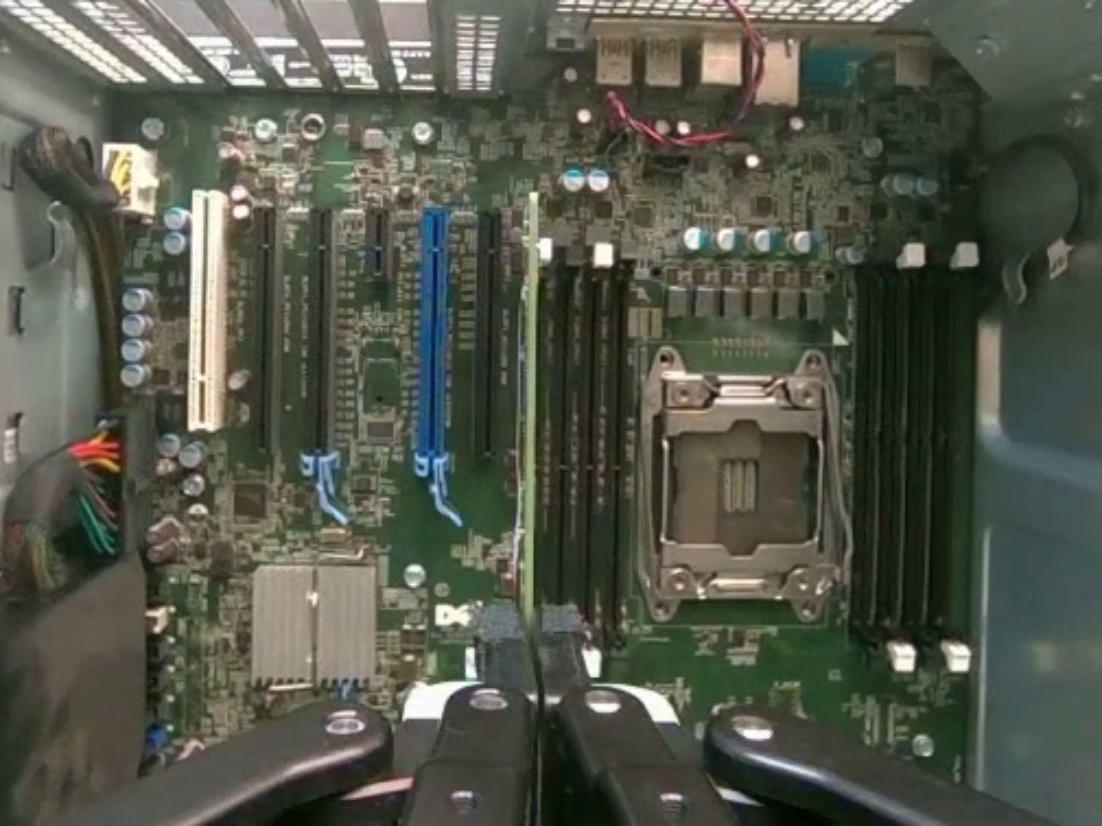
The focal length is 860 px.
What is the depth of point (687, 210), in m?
0.324
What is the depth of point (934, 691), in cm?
32.6
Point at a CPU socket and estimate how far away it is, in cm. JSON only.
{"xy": [740, 503], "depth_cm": 32.1}
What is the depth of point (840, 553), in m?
0.321
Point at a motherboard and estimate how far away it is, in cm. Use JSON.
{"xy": [464, 355], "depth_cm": 32.0}
